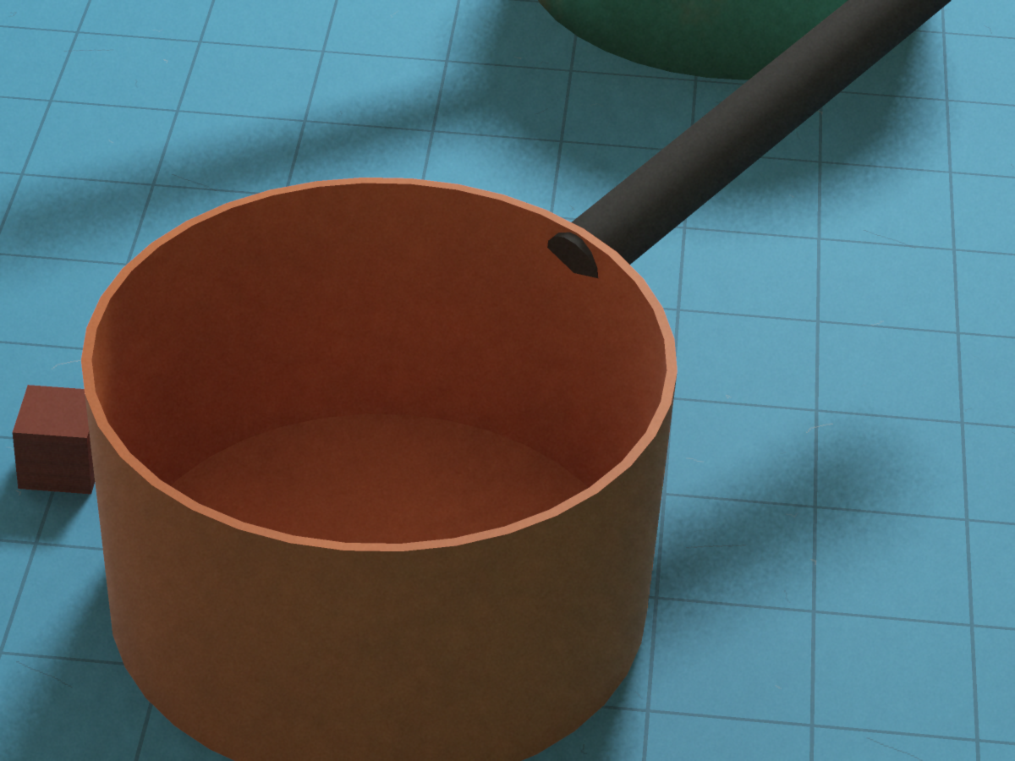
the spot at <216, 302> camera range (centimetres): 88.2
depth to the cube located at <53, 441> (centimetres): 89.2
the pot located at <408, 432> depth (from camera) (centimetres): 92.7
